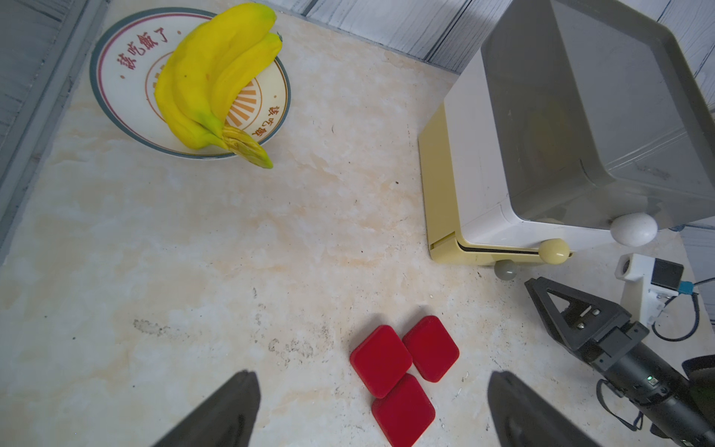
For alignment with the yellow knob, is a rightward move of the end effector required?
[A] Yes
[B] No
A
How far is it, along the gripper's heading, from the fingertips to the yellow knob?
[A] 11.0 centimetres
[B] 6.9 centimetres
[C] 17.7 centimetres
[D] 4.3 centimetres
C
